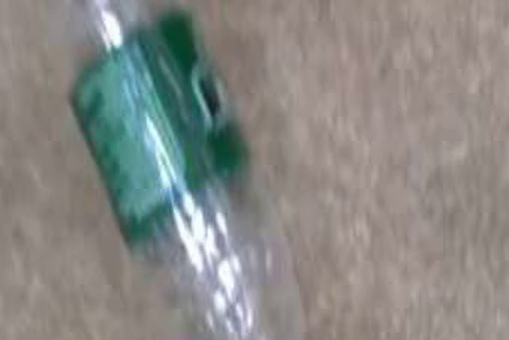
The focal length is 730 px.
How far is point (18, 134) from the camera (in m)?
0.321
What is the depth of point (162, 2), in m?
0.285
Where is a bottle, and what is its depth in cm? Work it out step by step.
Location: (150, 105)
Opposite edges: (135, 252), (259, 203)
Span in the image = √((259 - 135)² + (252 - 203)²) = 133 px
Actual span ≈ 4.9 cm
Distance from the camera = focal length × actual span / span in the image = 730 × 4.9 / 133 = 26.9 cm
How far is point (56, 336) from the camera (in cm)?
30.7
